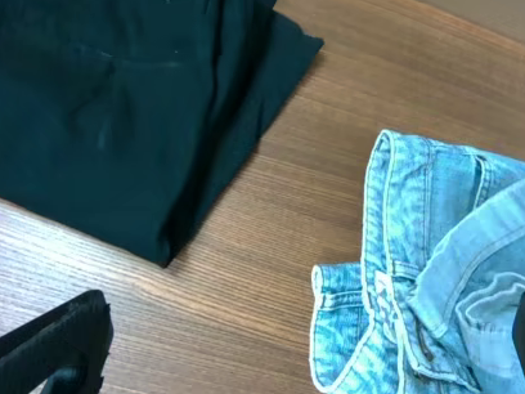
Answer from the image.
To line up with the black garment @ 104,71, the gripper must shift left.
